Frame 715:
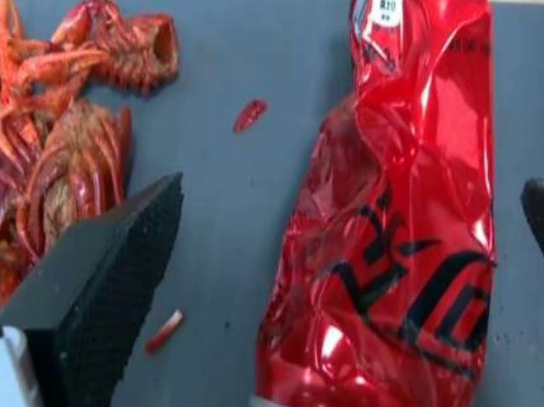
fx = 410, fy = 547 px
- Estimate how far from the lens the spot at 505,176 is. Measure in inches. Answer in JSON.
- {"estimate_in": 6.4}
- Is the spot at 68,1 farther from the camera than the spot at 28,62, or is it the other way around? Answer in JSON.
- {"estimate": "spot at 68,1"}
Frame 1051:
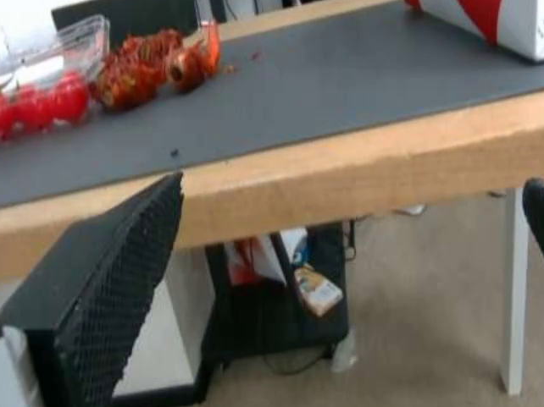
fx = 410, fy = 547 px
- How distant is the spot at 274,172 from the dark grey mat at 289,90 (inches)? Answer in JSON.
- {"estimate_in": 4.5}
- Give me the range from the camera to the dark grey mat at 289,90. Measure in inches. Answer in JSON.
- {"estimate_in": 11.9}
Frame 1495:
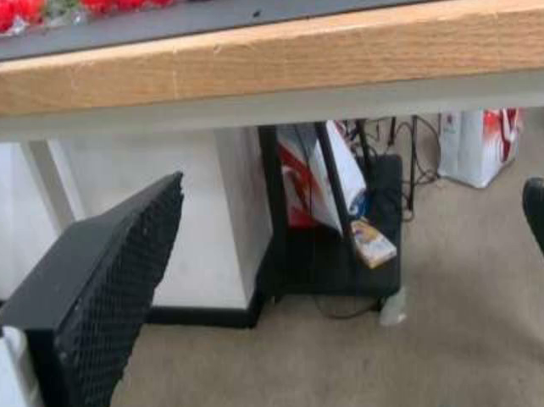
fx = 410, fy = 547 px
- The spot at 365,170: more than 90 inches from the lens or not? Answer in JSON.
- {"estimate": false}
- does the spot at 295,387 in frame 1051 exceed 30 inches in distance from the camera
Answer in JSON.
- {"estimate": true}
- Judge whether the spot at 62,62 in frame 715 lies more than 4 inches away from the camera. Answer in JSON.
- {"estimate": true}
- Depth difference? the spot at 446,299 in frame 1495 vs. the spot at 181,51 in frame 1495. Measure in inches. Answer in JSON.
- {"estimate_in": 37.7}
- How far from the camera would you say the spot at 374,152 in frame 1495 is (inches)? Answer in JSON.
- {"estimate_in": 70.9}
